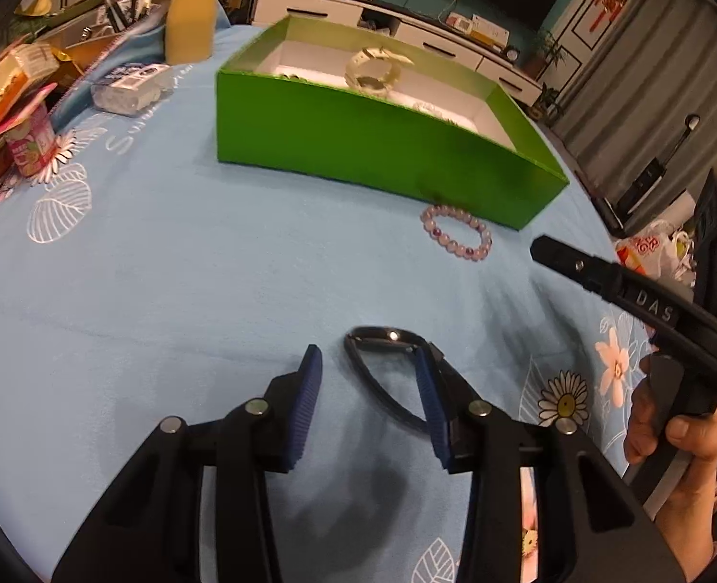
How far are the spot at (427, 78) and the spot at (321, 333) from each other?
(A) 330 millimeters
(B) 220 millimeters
(A) 330 millimeters
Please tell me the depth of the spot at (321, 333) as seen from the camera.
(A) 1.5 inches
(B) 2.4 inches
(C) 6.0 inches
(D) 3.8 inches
(C) 6.0 inches
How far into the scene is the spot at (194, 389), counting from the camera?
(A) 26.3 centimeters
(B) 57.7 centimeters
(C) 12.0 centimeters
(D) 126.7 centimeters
(C) 12.0 centimeters
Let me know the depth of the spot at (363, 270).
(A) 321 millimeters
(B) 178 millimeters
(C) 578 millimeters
(B) 178 millimeters
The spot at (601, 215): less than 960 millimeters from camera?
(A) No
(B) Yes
(A) No
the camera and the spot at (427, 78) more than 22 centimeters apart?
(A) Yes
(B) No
(A) Yes
